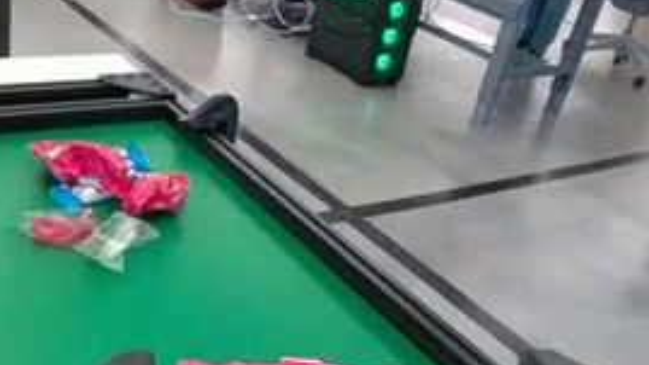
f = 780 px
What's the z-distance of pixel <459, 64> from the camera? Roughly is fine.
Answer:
4.1 metres
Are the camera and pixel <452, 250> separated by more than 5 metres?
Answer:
Nope
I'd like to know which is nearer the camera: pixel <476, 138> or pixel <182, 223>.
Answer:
Pixel <182, 223>
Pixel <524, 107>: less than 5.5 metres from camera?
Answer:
Yep
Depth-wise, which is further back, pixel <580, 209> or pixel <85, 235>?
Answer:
Pixel <580, 209>
